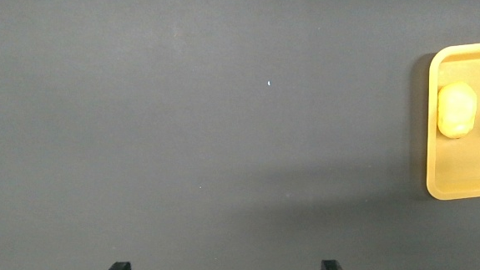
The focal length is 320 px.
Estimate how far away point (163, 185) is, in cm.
58.8
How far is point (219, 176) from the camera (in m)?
0.59
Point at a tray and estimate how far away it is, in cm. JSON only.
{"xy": [468, 166], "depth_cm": 58.7}
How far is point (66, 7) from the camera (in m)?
0.52
